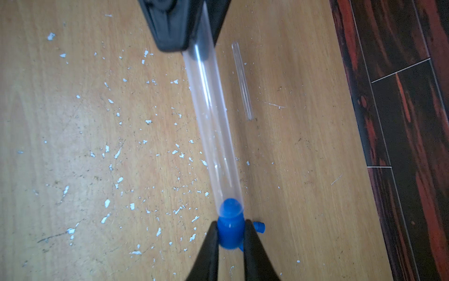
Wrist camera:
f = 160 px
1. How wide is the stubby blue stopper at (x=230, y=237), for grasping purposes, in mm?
Something like 15 mm.
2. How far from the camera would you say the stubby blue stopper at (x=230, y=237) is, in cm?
The depth is 8.5 cm.
